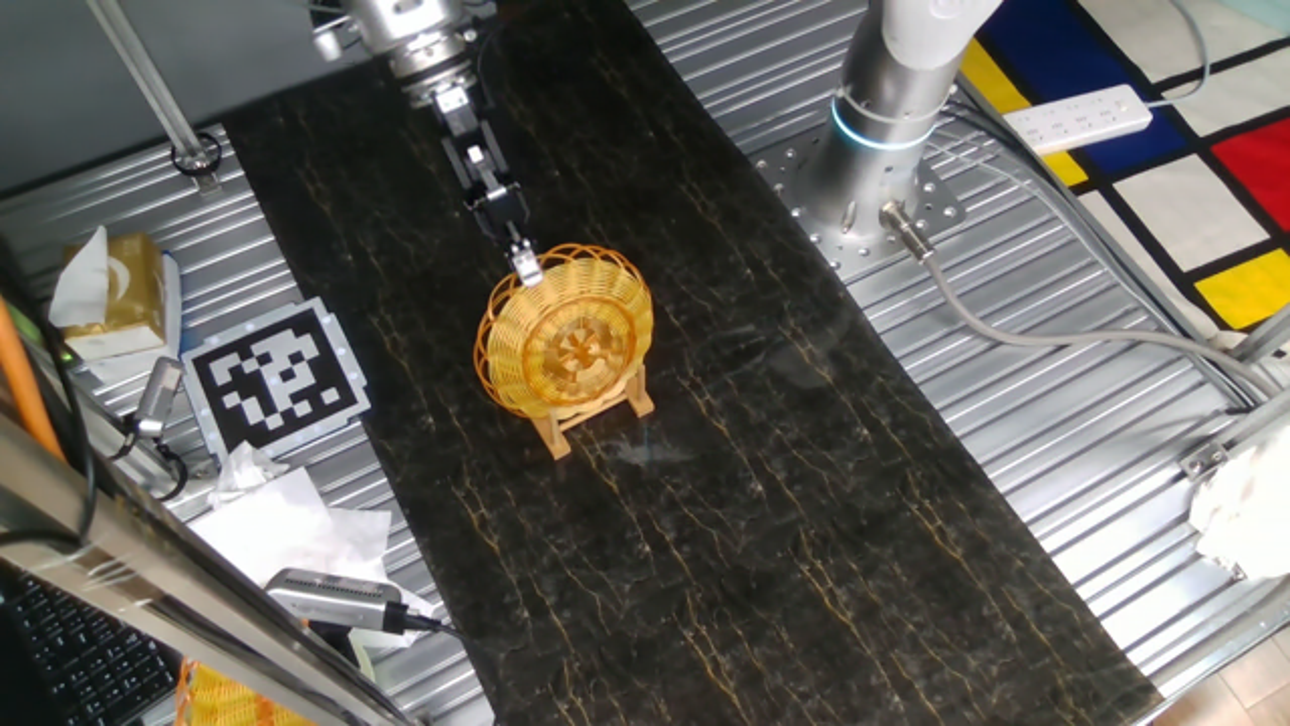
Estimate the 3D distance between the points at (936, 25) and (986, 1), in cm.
4.9
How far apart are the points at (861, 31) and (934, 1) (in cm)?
12.1
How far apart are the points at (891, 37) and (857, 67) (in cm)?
7.7
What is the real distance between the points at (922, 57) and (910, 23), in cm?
5.3
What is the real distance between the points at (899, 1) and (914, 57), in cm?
8.0
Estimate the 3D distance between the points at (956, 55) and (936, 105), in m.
0.076
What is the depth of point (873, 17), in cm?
96.2
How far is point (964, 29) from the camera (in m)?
0.921
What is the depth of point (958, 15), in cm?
90.2
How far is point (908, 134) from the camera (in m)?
1.057
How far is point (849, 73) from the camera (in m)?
1.036
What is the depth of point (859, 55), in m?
1.006
